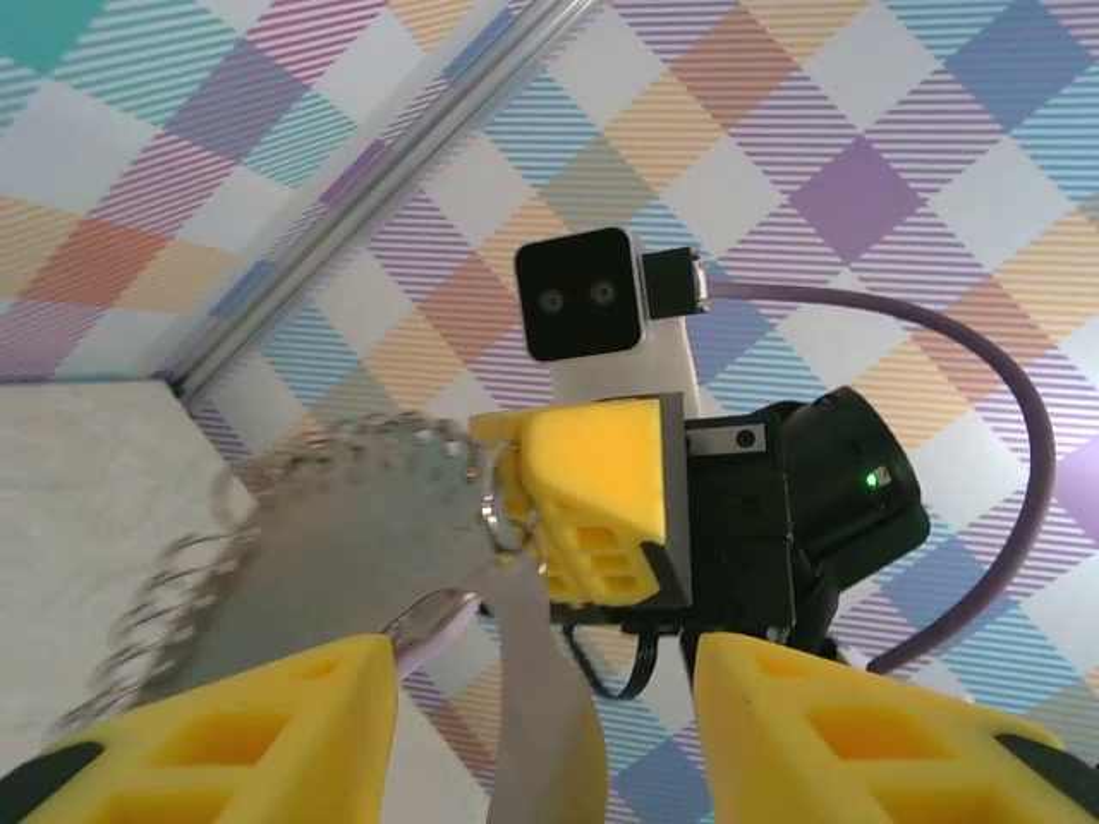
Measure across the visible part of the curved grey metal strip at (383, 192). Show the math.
Real size ≈ 4.5 cm
Edge pixels: (366, 176), (398, 207)
Size in pixels = √((398 − 366)² + (207 − 176)²) = 45 px
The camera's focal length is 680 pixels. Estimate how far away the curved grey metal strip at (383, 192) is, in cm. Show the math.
Distance = focal length × real size / size in pixels = 680 × 4.5 / 45 = 68.0 cm
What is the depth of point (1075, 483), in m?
0.62
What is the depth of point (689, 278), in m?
0.23
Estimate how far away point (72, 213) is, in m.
0.48
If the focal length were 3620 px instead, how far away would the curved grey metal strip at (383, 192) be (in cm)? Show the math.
Distance = focal length × real size / size in pixels = 3620 × 4.5 / 45 = 362.0 cm
